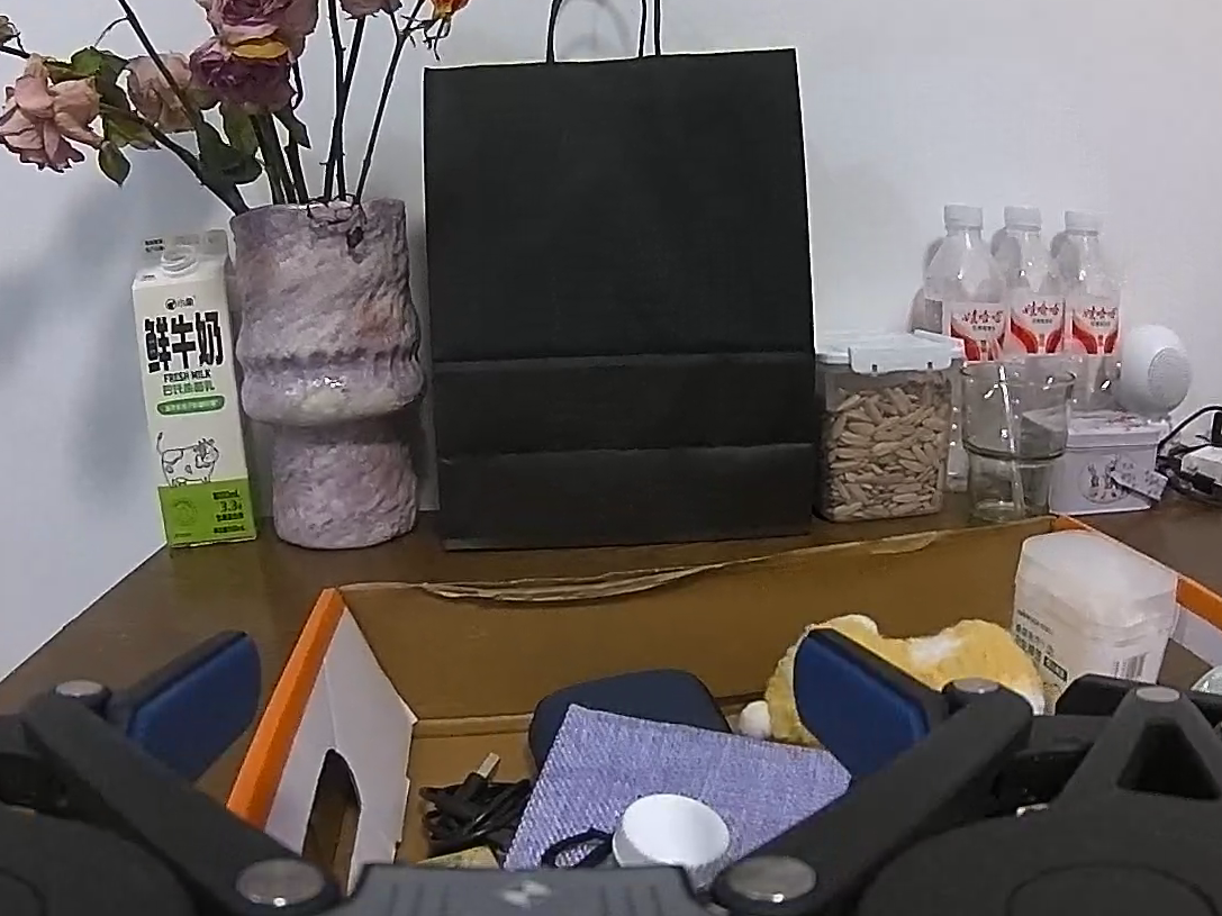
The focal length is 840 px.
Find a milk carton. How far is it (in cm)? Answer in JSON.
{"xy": [182, 298], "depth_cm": 57.9}
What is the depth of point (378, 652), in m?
0.336
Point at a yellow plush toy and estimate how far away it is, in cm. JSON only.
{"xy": [975, 649], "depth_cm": 25.8}
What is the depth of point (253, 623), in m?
0.474
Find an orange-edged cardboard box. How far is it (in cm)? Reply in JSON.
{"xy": [400, 685], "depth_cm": 34.0}
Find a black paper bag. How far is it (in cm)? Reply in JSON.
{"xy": [619, 217], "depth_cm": 54.0}
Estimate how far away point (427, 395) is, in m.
0.605
